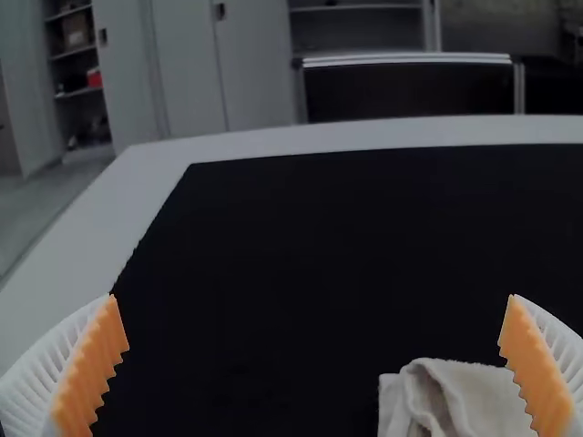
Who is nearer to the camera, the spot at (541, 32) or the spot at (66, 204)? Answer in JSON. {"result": "spot at (66, 204)"}
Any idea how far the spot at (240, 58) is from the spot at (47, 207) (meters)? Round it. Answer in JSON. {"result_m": 1.7}
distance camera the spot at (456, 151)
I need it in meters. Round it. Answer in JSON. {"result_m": 0.8}
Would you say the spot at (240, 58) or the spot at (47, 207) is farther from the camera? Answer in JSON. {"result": "spot at (240, 58)"}
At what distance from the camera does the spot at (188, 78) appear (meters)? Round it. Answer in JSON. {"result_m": 3.4}
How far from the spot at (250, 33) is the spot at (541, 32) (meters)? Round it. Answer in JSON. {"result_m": 2.3}
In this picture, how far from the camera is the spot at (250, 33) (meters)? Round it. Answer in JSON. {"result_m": 3.2}
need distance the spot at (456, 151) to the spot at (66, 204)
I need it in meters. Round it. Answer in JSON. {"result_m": 2.7}
